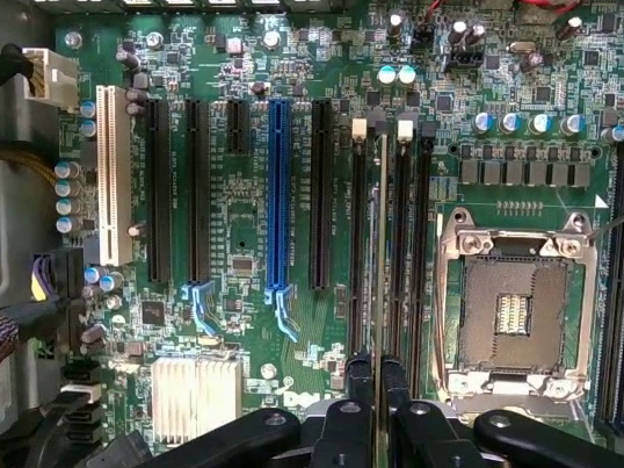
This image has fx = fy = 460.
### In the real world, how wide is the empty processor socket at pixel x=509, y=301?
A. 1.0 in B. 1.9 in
B.

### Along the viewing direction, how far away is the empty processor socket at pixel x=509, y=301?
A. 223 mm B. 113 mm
A.

